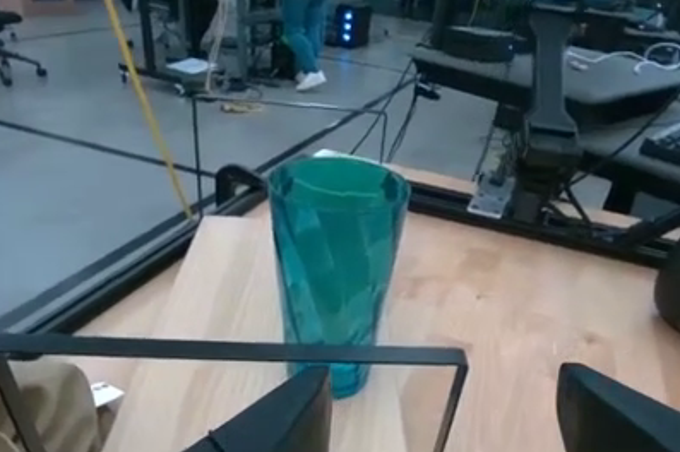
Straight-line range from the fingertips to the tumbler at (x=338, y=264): 24 centimetres.
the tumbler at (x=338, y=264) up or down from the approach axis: Down.
